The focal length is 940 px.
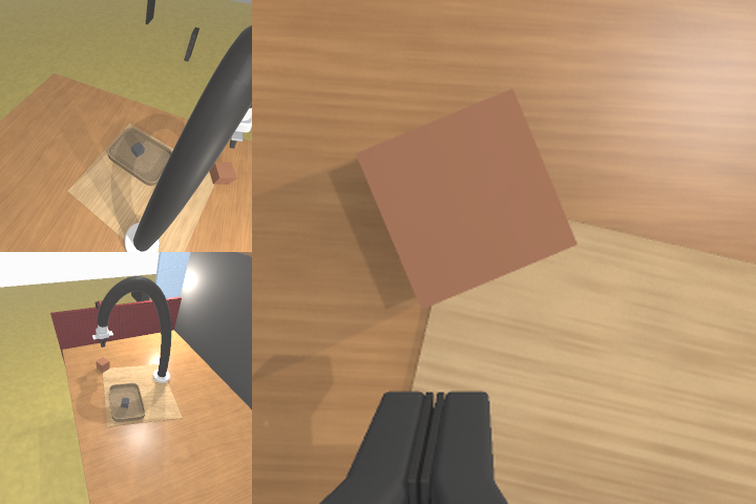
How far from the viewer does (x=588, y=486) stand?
1.150 ft

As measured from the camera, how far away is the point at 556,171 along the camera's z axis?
13.49 inches

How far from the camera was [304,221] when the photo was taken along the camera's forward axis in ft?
1.129

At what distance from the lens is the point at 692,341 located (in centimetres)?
34.6

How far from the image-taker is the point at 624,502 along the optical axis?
351 millimetres

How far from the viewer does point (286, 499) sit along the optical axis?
1.159 ft

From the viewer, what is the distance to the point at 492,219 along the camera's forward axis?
28.9 cm

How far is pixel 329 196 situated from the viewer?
34.3cm

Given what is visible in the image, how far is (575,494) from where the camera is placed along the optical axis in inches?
13.81
